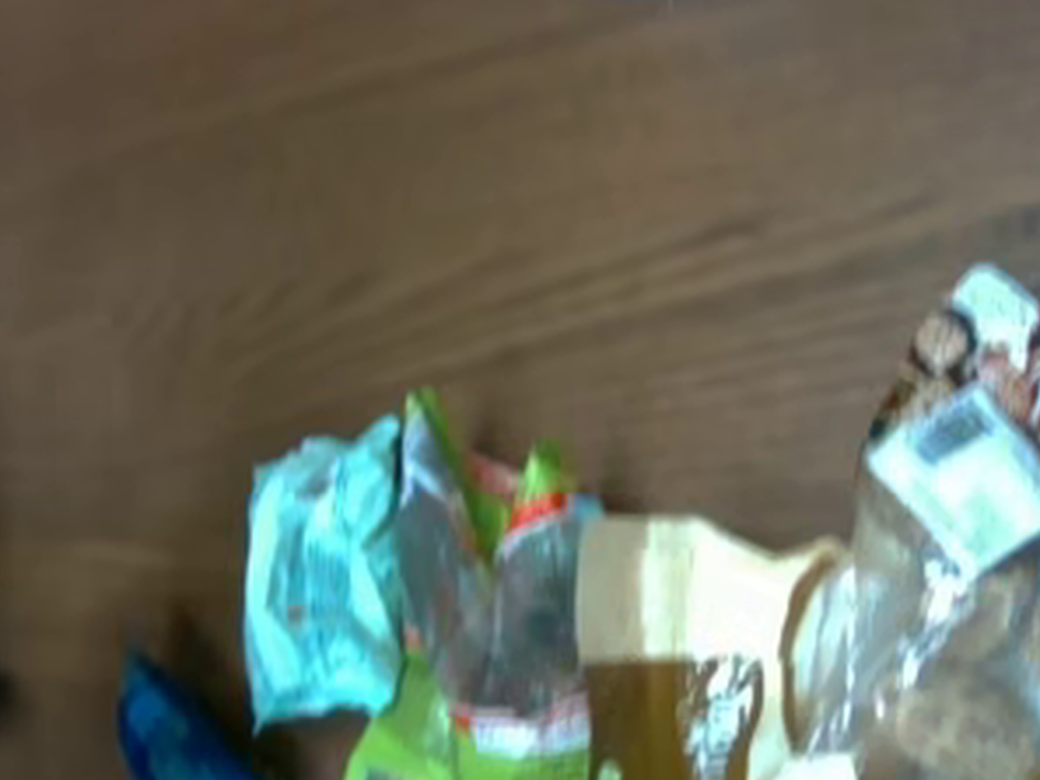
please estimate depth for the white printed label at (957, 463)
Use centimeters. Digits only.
31.8
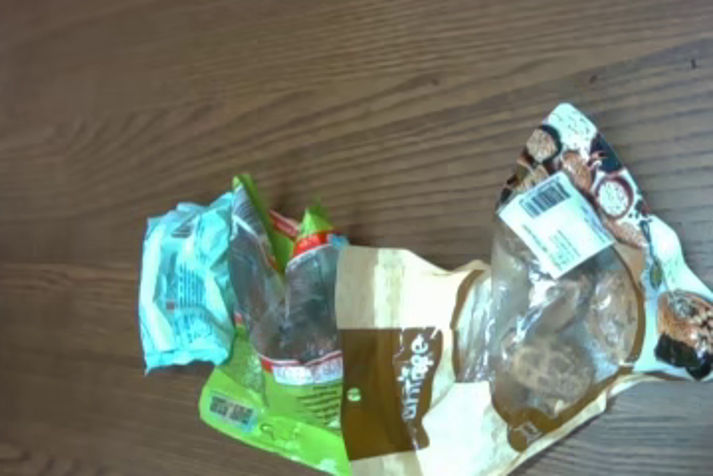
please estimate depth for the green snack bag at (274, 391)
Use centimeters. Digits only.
38.4
